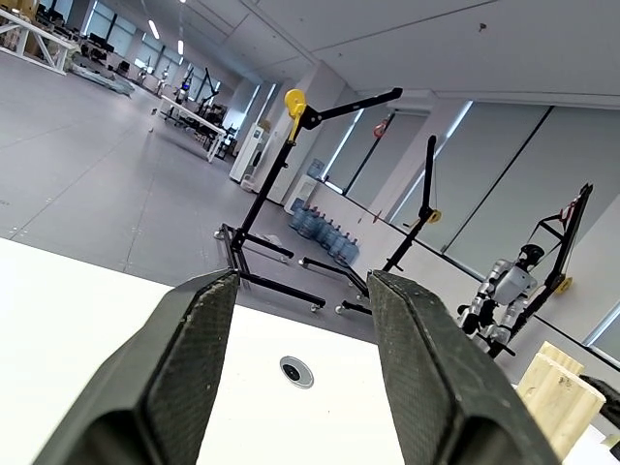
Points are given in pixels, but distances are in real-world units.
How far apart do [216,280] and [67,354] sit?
0.948 feet

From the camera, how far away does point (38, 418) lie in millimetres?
218

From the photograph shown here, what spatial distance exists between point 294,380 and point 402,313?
0.383 m

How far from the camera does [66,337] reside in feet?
0.946

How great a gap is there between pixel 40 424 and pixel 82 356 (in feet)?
0.242

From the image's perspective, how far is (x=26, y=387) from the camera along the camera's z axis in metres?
0.231

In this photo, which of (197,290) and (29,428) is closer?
(197,290)

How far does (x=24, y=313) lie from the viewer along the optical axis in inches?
11.24

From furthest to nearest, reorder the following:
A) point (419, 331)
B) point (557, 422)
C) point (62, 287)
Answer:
point (62, 287) > point (557, 422) > point (419, 331)

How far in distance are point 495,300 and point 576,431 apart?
2239 millimetres

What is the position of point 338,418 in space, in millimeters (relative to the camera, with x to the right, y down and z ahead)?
(39, 223, 397)

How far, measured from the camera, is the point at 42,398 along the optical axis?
0.231 meters

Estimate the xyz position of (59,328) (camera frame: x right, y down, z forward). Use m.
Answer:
(-0.249, 0.075, 0.293)

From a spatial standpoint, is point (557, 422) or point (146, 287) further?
point (146, 287)

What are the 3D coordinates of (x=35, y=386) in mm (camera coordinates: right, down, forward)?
(-223, 108, 236)

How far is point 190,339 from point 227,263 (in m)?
2.582

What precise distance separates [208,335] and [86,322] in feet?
1.070

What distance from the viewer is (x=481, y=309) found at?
209.7 centimetres

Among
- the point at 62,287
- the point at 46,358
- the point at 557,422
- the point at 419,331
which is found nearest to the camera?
the point at 419,331

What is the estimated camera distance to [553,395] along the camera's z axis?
0.562 ft

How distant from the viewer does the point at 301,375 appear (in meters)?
0.432

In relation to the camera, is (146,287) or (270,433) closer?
(270,433)

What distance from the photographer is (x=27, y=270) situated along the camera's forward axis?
1.084 feet
